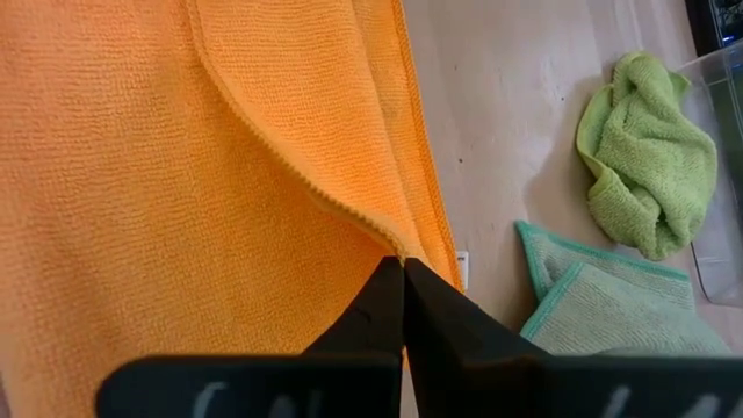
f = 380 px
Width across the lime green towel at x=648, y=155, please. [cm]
Close to 10.8 cm.
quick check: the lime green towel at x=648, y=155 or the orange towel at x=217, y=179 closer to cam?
Looks like the orange towel.
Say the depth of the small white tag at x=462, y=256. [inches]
Around 8.1 in.
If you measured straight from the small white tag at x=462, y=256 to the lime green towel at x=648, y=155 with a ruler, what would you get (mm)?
Roughly 168 mm.
